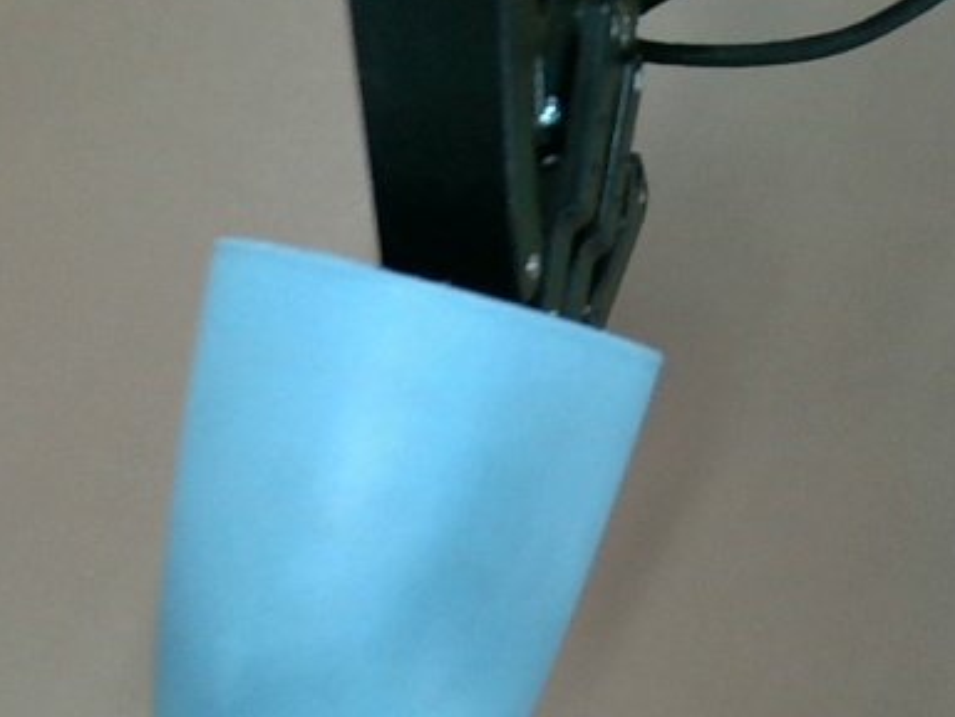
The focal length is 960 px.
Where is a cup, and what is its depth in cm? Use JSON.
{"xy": [408, 447], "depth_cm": 15.5}
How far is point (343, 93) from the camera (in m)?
0.545
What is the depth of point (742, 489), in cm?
53.4
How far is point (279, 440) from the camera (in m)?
0.159
